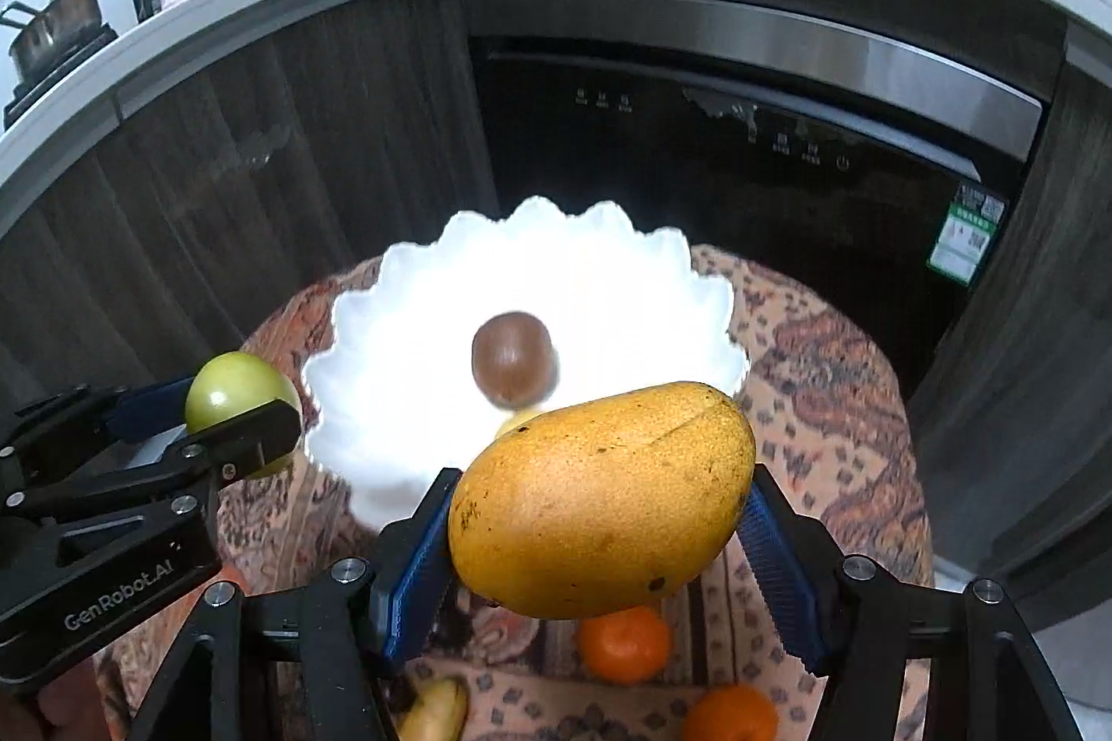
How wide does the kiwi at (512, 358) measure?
About 56 mm.
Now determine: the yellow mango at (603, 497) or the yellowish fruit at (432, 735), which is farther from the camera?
The yellowish fruit.
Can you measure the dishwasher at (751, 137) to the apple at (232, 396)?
About 413 mm.
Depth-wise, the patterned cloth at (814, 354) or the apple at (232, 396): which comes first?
The apple.
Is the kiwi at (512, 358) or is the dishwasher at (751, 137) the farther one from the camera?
The dishwasher.
